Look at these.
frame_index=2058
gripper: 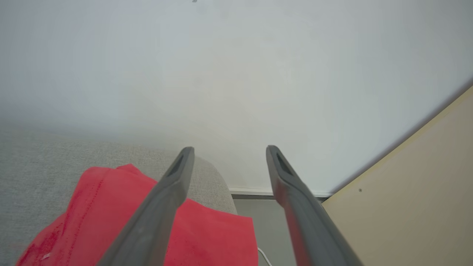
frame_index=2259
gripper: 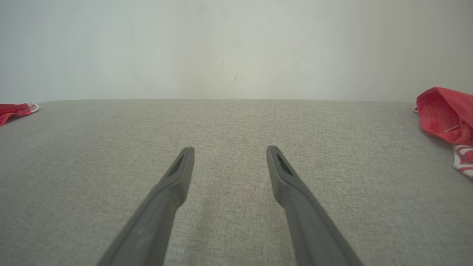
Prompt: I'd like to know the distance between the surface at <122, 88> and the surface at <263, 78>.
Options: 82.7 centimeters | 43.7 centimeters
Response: 43.7 centimeters

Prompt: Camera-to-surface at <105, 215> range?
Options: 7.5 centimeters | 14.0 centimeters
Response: 14.0 centimeters

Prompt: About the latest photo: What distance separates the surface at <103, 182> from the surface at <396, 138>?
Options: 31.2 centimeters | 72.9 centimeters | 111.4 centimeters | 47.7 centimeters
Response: 31.2 centimeters

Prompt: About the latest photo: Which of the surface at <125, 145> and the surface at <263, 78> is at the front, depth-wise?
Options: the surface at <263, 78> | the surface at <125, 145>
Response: the surface at <125, 145>

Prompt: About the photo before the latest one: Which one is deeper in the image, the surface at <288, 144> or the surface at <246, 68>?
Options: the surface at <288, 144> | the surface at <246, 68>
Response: the surface at <288, 144>

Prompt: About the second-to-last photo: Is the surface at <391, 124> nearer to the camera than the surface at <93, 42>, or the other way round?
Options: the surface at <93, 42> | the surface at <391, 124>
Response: the surface at <93, 42>

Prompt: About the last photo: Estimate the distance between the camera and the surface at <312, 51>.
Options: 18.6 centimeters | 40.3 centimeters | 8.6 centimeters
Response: 40.3 centimeters

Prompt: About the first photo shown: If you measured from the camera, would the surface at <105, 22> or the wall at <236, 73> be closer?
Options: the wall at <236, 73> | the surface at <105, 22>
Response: the surface at <105, 22>

